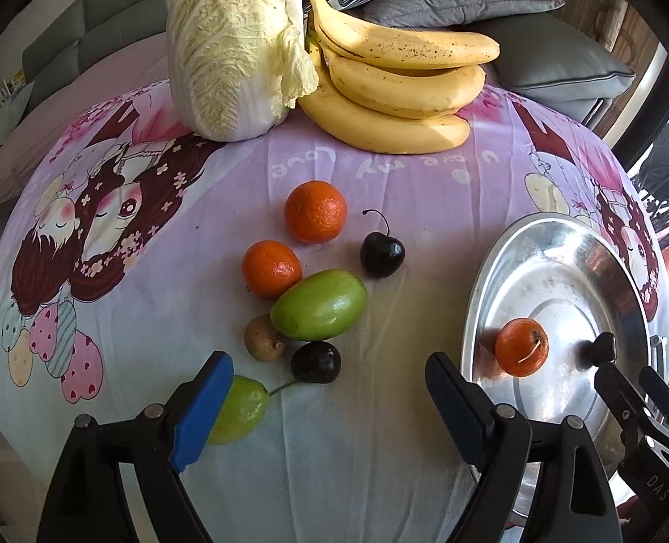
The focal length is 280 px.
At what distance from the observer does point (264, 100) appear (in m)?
0.175

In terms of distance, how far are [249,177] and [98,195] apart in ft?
0.599

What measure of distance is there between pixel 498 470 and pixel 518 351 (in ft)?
0.356

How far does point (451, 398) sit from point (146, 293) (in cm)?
20.0

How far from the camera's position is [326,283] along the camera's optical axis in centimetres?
14.1

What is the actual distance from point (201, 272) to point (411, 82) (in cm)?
21.5

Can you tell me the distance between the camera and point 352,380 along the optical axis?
0.488 feet

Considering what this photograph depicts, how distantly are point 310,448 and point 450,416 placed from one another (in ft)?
0.292

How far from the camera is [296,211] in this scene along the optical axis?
0.527 ft

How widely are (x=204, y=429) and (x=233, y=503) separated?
0.321 ft

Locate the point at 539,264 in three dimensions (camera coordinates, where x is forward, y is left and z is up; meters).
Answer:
(0.176, -0.164, 0.007)

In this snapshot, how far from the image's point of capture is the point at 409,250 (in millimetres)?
179

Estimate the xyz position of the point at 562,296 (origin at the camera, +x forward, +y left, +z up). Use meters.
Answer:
(0.168, -0.189, -0.018)

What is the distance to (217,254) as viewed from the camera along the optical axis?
0.177m

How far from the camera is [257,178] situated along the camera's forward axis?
7.91 inches

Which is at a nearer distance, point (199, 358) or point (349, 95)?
point (199, 358)

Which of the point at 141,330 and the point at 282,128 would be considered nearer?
the point at 141,330

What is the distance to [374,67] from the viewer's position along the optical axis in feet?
0.576

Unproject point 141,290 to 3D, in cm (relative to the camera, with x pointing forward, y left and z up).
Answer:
(16.7, 14.4, -1.3)

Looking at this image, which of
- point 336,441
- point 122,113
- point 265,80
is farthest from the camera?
point 122,113

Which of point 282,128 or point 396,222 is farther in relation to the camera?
point 282,128

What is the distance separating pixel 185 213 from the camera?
191 millimetres

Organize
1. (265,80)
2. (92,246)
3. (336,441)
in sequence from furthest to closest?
(92,246) → (265,80) → (336,441)
